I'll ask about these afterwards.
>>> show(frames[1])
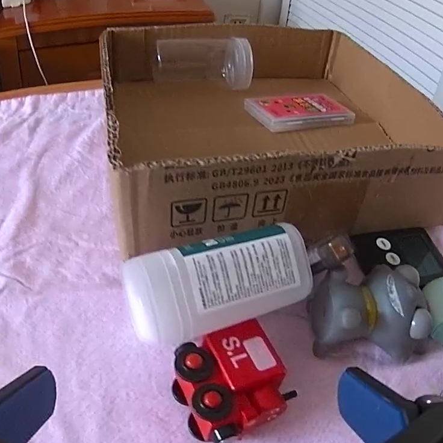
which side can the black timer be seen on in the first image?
right
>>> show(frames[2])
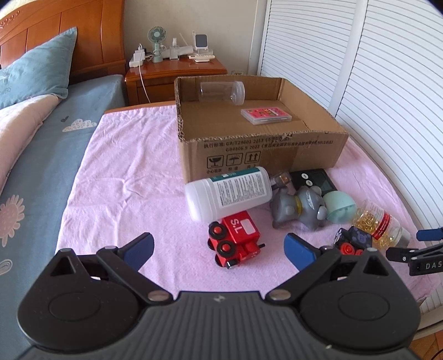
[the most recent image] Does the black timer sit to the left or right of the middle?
right
